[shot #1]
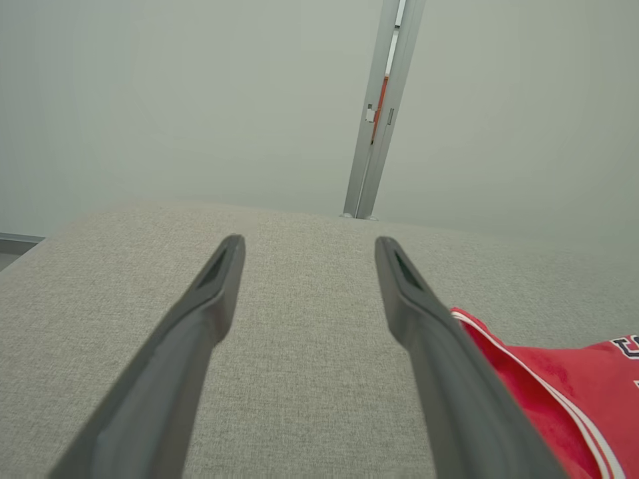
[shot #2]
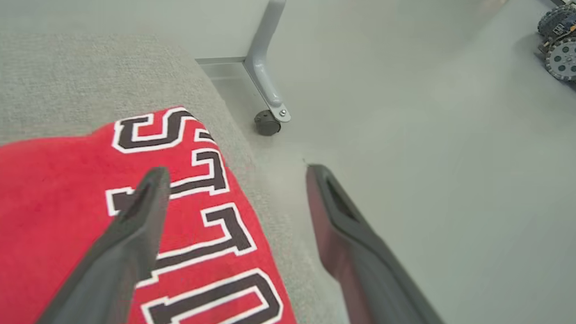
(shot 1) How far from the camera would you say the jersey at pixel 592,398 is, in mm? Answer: 231 mm.
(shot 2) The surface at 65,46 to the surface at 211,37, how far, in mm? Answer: 522 mm.
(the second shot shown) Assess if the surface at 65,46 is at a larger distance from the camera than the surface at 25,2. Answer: No.
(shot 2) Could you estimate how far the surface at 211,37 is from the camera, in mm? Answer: 748 mm.
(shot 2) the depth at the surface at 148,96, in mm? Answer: 268 mm.
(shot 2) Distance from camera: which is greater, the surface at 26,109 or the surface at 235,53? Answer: The surface at 235,53.
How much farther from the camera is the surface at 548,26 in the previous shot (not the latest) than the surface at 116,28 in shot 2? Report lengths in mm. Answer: 344 mm.
